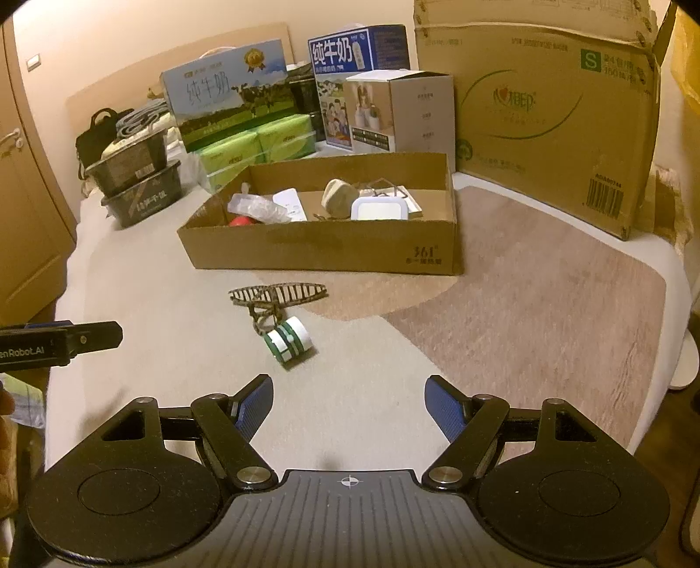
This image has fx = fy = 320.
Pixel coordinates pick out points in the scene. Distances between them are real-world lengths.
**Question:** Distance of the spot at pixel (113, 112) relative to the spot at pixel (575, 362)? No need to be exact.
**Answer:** 73 inches

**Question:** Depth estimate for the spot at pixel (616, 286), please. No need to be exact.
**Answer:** 11 inches

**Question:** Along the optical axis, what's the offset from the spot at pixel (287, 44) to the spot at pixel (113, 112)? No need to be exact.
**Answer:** -16 inches

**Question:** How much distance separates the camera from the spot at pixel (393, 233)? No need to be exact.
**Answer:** 12 inches

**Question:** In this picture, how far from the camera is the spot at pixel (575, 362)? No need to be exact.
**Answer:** 9 inches

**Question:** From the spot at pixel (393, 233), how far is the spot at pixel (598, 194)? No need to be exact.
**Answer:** 12 inches

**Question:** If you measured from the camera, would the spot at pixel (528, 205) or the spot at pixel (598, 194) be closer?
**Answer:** the spot at pixel (598, 194)

